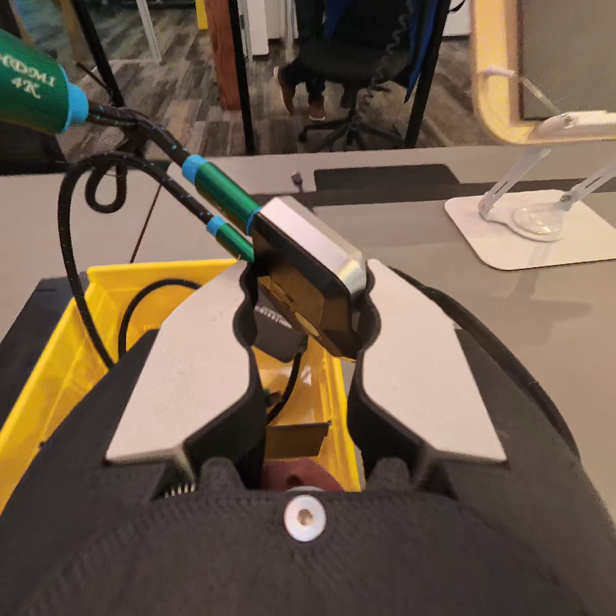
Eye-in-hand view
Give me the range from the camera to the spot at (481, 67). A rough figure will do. around 32 cm
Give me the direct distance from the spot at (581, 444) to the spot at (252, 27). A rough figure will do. around 416 cm
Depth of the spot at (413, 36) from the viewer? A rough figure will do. around 158 cm
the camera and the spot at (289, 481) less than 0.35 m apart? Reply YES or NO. YES
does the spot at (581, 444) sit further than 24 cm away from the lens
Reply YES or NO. YES
